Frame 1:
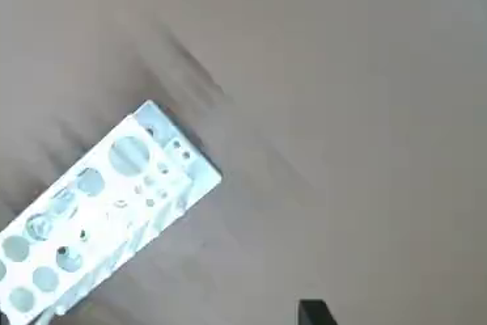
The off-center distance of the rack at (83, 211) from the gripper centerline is 0.067 meters to the left.
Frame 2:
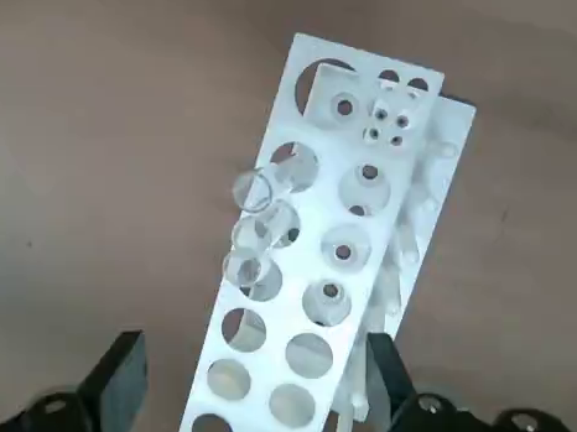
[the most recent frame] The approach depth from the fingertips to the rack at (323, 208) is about 0.066 meters.
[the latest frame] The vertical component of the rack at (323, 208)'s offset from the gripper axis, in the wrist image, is 0.033 meters up.
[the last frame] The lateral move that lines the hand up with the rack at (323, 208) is 0.026 meters to the right.
